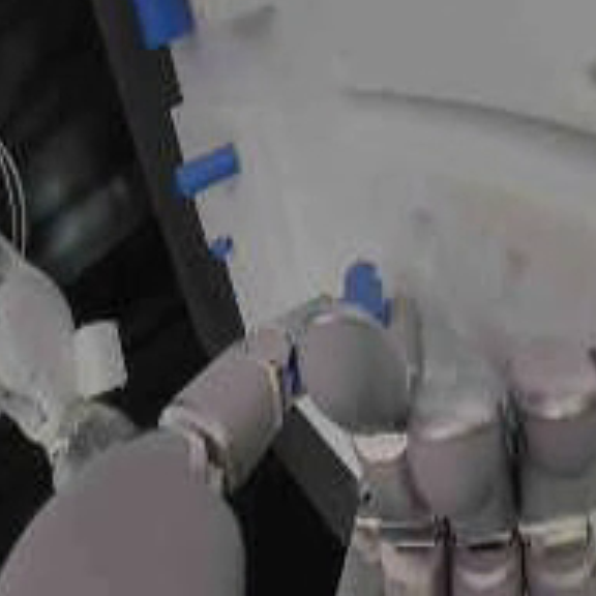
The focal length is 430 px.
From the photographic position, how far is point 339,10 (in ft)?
0.466

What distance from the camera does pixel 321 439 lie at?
1.241ft

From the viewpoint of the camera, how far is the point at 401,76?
0.129 meters

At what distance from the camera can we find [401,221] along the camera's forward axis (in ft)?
0.506

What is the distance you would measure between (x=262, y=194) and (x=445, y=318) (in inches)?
5.20

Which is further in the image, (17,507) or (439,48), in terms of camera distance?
(17,507)

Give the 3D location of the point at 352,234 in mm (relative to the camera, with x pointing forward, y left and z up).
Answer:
(191, -24, 23)

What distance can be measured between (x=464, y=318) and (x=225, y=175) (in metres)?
0.162

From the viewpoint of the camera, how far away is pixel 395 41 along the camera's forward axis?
0.414 ft

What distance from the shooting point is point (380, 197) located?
6.33 inches

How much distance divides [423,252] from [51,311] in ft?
0.960

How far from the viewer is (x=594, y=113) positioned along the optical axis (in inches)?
3.15

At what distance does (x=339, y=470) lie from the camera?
0.362m

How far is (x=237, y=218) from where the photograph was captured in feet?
0.981

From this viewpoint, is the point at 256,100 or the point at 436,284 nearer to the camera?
the point at 436,284

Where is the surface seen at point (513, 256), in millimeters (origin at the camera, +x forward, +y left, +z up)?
(114, -62, 12)

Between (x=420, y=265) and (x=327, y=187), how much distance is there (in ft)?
0.197

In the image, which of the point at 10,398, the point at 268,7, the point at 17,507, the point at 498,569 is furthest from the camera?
the point at 17,507

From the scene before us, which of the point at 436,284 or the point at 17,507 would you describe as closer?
the point at 436,284

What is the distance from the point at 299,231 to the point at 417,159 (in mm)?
107

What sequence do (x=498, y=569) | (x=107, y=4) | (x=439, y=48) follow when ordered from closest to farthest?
(x=498, y=569) < (x=439, y=48) < (x=107, y=4)

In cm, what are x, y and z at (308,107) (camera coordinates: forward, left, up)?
(19.3, -0.5, 7.1)

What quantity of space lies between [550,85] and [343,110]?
9.6 centimetres
